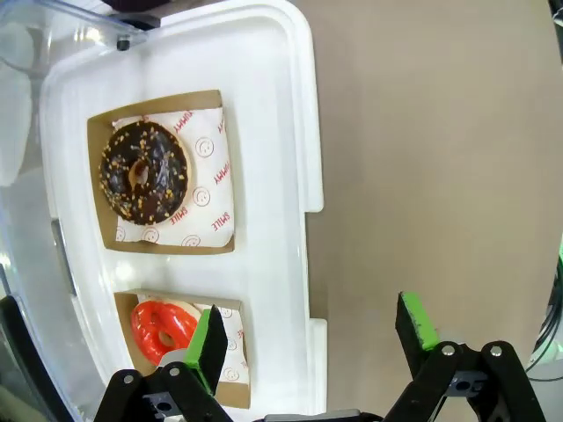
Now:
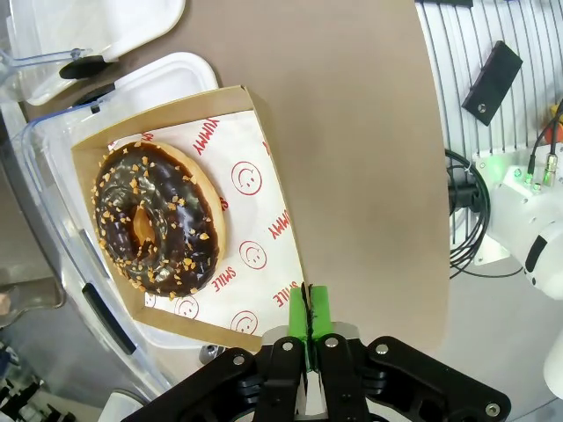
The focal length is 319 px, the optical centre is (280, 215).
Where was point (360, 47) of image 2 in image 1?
[500, 62]
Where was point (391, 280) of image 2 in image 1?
hidden
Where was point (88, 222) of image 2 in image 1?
[66, 212]
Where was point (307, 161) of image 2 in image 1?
[408, 198]
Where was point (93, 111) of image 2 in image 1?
[119, 45]
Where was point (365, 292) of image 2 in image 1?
hidden
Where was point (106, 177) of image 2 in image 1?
moved
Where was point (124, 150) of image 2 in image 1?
moved
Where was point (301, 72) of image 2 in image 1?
[427, 71]
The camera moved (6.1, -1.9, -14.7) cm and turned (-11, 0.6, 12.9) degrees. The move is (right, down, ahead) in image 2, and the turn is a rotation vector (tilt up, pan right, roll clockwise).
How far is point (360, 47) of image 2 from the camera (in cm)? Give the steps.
Match in image 1: (500, 62)
Lens distortion: too large to triangulate
Depth by eye ≈ 32.6 cm
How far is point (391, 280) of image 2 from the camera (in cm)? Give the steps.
Match in image 1: hidden, so can't triangulate
Depth by eye ≈ 46.3 cm
